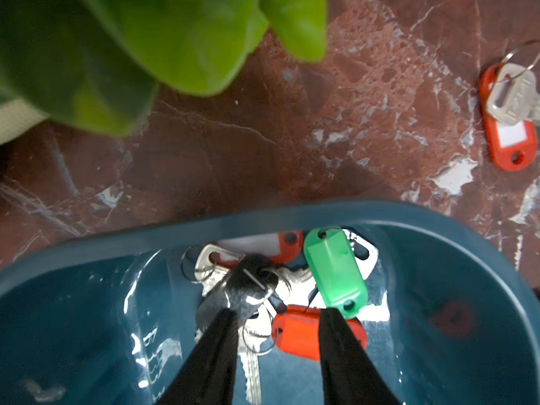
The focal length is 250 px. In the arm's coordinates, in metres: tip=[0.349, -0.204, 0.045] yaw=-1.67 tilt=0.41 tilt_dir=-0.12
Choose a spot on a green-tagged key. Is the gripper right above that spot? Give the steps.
Green-tagged key: pixel (328, 249)
Going straight down, the gripper lands at: (277, 286)
Error right in the picture ≈ 0.024 m
Error up in the picture ≈ 0.018 m
Picture right, in the arm's axes = (cos(yaw), sin(yaw)) = (cos(-1.67), sin(-1.67)) = (-0.099, -0.995)
Picture up, in the arm's axes = (-sin(yaw), cos(yaw)) = (0.995, -0.099)
Move = error right · picture right + error up · picture up = 0.024 · (-0.099, -0.995) + 0.018 · (0.995, -0.099) = (0.016, -0.026) m
Target = tip + move = (0.349, -0.204) + (0.016, -0.026) = (0.365, -0.230) m
Distance to move = √(0.016² + (-0.026)²) = 0.031 m
Lined up (within 0.02 m)? 0.031 ≥ 0.02, so no
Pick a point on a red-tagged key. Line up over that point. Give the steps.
Red-tagged key: pixel (295, 327)
Going straight down, the gripper lands at: (277, 286)
Error right in the picture ≈ 0.009 m
Error up in the picture ≈ -0.019 m
Picture right, in the arm's axes = (cos(yaw), sin(yaw)) = (cos(-1.67), sin(-1.67)) = (-0.099, -0.995)
Picture up, in the arm's axes = (-sin(yaw), cos(yaw)) = (0.995, -0.099)
Move = error right · picture right + error up · picture up = 0.009 · (-0.099, -0.995) + (-0.019) · (0.995, -0.099) = (-0.020, -0.007) m
Target = tip + move = (0.349, -0.204) + (-0.020, -0.007) = (0.329, -0.211) m
Distance to move = √((-0.020)² + (-0.007)²) = 0.021 m
Lined up before the move (within 0.02 m)? 0.021 ≥ 0.02, so no
